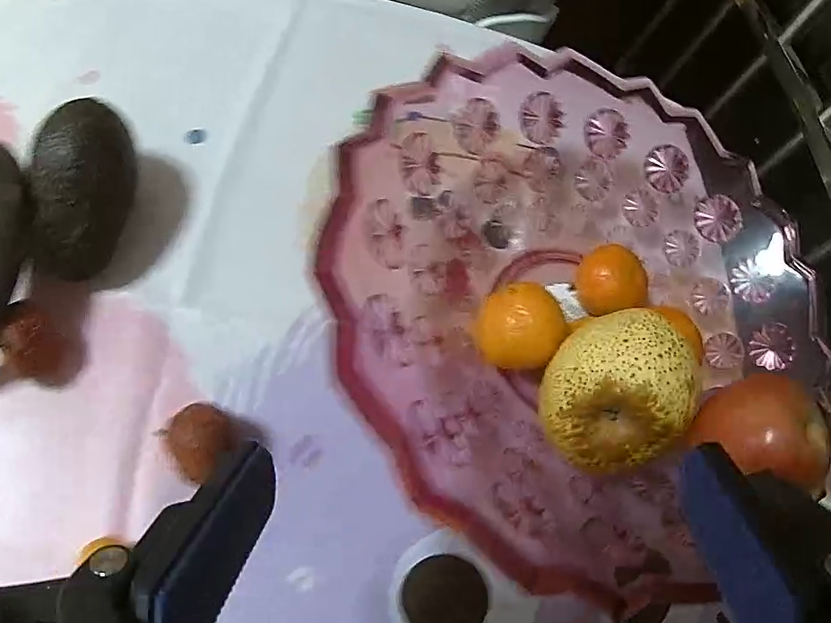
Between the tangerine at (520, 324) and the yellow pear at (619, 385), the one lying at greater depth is the tangerine.
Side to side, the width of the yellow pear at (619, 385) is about 7 centimetres.
